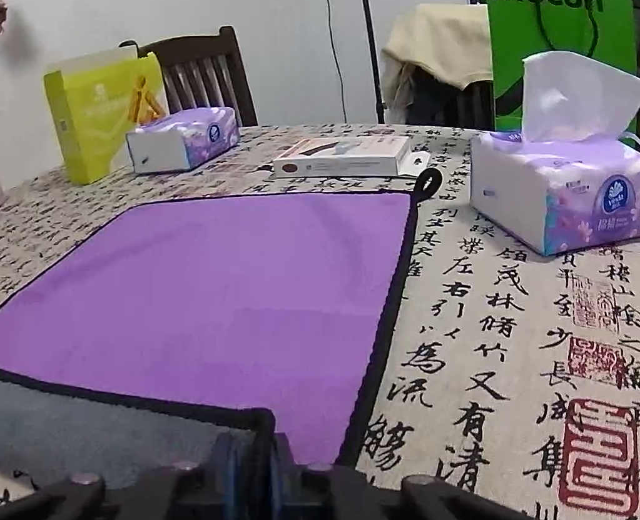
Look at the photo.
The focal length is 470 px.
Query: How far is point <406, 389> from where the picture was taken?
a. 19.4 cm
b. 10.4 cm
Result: a
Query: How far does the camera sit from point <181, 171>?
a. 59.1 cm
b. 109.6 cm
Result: a
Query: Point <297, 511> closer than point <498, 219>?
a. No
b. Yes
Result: b
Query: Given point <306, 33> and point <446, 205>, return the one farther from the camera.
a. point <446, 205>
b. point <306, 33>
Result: b
